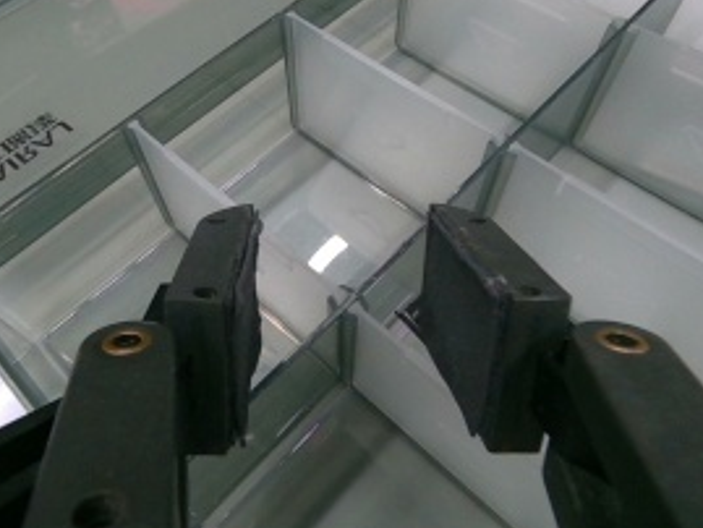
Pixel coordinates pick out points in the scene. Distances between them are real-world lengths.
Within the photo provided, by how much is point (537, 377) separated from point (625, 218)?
53 millimetres

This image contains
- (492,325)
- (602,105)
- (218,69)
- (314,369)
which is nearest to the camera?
(492,325)

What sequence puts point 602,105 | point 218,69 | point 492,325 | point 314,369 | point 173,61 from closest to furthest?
point 492,325 < point 314,369 < point 218,69 < point 602,105 < point 173,61

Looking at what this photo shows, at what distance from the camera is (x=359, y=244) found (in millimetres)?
154

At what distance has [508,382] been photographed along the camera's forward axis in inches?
2.81

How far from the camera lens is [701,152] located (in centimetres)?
14.4

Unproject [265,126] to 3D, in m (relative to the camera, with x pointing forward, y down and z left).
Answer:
(0.174, -0.042, 0.027)

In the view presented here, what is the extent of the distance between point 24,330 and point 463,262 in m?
0.118

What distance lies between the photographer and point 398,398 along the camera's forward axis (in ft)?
0.379

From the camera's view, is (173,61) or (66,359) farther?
(173,61)

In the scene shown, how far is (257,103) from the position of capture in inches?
7.00

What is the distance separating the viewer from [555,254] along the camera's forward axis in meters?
0.129

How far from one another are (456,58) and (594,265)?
0.280 feet

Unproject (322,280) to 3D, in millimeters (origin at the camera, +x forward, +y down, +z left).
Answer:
(103, 3, 5)

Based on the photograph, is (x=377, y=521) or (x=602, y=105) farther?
(x=602, y=105)

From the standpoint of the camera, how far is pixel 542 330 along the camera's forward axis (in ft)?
0.226

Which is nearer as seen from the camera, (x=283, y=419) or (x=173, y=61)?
(x=283, y=419)

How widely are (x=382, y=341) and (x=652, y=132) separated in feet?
0.329

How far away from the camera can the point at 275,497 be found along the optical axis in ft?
0.398

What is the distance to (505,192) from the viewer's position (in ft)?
0.413

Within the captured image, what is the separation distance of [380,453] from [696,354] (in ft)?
0.222

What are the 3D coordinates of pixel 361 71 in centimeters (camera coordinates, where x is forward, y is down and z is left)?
(13.2, -4.5, -0.2)
